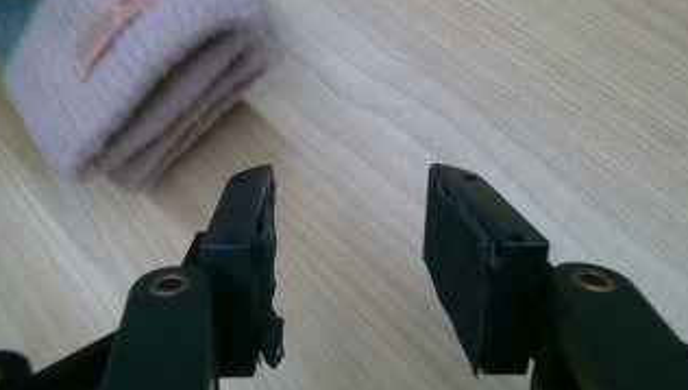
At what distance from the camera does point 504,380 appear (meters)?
0.156 m
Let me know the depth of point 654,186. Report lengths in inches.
6.9 in
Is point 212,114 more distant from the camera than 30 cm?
No
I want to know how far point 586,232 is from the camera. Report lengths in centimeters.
17.1 cm
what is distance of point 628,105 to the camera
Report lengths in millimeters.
186 mm
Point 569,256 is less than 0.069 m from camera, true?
No
